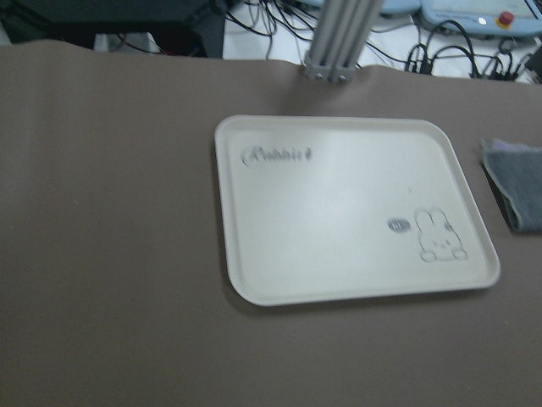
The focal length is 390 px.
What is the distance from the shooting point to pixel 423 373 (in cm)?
38.1

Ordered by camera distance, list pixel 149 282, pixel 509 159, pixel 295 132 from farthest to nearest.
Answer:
pixel 509 159 > pixel 295 132 > pixel 149 282

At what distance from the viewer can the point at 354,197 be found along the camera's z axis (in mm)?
461

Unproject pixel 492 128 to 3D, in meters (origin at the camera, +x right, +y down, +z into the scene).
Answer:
(0.317, -0.111, 0.564)

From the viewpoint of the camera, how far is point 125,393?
32.6 cm

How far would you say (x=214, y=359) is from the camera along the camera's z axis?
35.2 centimetres

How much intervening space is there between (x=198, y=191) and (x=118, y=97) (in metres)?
0.157

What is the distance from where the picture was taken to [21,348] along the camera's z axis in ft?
1.073

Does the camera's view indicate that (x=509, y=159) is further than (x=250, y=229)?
Yes

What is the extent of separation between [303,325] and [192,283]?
11.4 cm

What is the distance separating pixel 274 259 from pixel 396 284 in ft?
0.436

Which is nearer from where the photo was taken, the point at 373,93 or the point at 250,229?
the point at 250,229

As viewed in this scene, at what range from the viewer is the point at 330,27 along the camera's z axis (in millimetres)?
469

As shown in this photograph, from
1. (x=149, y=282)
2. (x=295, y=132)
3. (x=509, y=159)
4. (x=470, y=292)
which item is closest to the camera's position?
(x=149, y=282)

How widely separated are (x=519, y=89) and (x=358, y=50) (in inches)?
12.06

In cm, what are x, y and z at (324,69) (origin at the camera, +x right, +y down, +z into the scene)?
(7.0, -18.0, 51.8)

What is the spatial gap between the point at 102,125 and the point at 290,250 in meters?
0.255

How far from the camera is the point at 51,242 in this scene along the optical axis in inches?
14.67

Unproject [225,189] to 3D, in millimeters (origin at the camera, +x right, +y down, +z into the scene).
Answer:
(-50, -18, 431)

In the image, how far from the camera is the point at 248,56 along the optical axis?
0.693m

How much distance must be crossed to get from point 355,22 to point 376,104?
4.67 inches

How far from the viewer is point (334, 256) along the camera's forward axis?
16.52 inches

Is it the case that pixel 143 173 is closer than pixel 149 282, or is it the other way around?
pixel 149 282
